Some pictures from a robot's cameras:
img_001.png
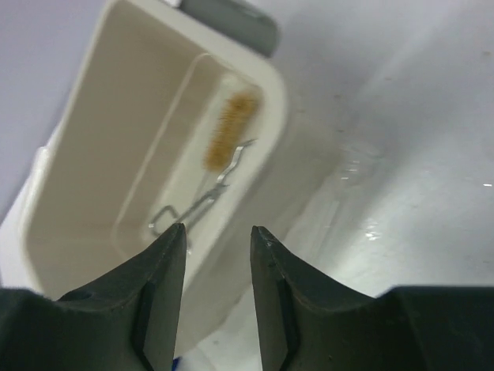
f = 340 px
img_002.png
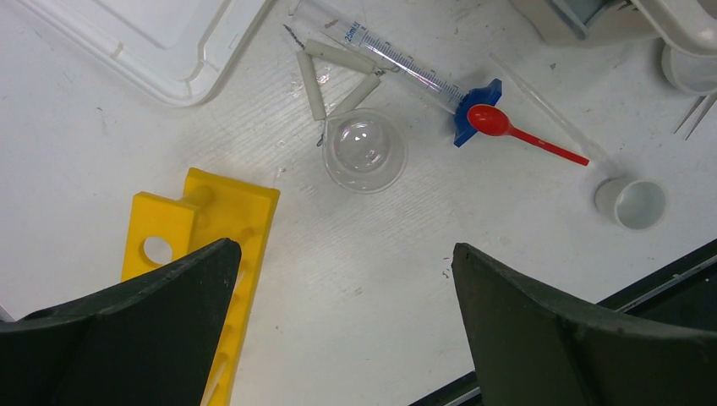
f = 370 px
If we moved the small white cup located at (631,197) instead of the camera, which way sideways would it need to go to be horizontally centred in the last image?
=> left
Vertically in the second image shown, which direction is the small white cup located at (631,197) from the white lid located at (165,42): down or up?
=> down
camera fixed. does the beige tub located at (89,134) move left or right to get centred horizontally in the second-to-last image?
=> right
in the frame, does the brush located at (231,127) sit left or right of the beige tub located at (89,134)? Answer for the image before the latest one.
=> right
